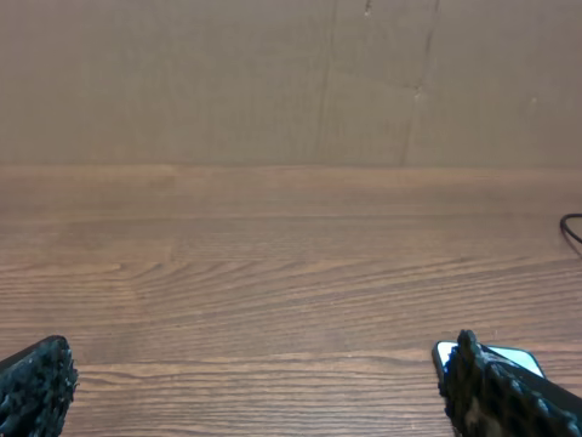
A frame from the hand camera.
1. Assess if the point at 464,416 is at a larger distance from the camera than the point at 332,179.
no
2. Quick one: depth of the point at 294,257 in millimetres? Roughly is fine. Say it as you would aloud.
four hundred twelve millimetres
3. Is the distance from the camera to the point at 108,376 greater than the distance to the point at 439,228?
no
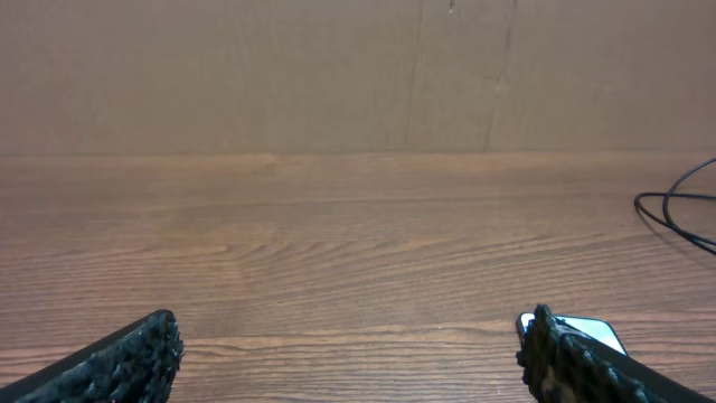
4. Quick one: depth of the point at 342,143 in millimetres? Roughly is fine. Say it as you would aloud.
six hundred six millimetres
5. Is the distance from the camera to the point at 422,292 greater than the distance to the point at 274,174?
no
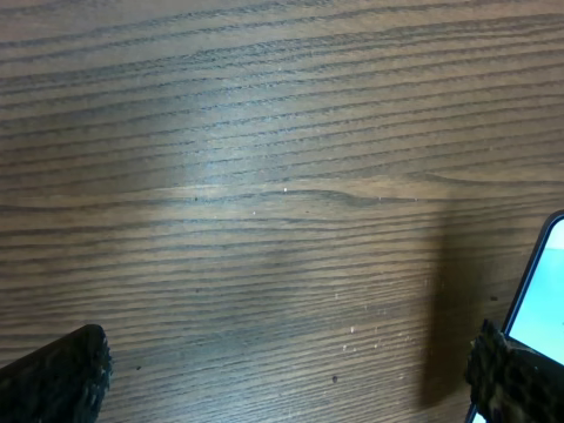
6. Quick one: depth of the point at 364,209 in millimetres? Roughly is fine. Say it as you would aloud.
two hundred seven millimetres
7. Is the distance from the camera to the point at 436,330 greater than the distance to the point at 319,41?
yes
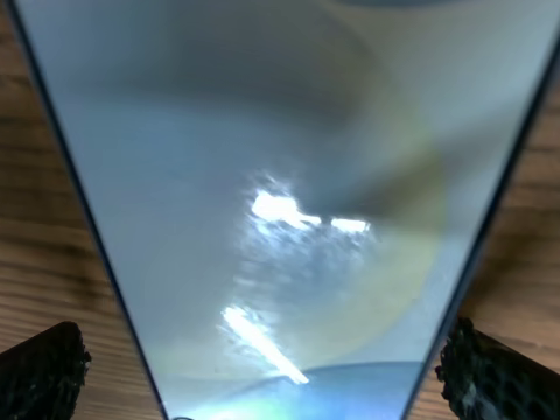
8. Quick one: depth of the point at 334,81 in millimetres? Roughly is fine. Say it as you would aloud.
fifty-eight millimetres
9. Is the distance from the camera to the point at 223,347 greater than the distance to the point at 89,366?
no
